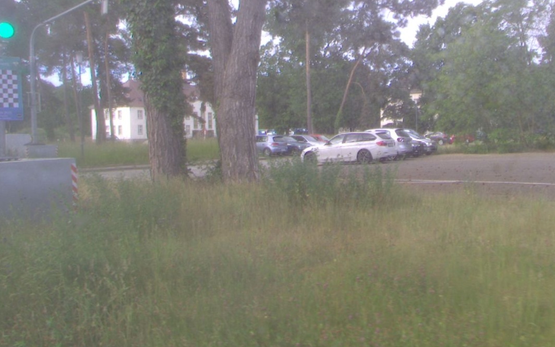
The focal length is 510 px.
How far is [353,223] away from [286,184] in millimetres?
1585

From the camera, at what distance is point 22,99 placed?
25.2 ft

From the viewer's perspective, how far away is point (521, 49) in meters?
27.0

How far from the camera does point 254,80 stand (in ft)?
33.7

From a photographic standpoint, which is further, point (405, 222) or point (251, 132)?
point (251, 132)

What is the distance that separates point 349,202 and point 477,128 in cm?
2329

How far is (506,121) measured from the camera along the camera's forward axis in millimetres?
24340

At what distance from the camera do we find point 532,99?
81.9ft

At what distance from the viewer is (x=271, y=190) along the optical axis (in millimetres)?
7760

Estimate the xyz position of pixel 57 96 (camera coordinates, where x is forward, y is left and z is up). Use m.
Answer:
(76.61, 31.05, 10.67)

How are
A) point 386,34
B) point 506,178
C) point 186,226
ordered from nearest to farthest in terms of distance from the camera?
point 186,226 < point 506,178 < point 386,34

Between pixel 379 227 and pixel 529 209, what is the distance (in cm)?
185

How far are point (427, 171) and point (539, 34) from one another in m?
14.9

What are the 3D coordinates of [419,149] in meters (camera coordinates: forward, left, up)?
(26.18, -7.46, 1.20)

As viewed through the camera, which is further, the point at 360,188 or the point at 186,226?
the point at 360,188

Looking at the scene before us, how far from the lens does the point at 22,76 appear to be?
7602 mm

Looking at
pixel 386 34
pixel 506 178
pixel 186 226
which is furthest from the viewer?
pixel 386 34

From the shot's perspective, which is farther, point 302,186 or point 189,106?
point 189,106

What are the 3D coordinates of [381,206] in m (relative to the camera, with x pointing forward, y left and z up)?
(7.29, -1.49, -0.46)

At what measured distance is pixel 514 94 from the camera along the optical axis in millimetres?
26844

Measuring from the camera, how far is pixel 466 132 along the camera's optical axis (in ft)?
89.3

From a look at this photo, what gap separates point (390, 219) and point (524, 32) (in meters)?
22.5

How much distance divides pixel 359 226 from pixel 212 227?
1897 mm
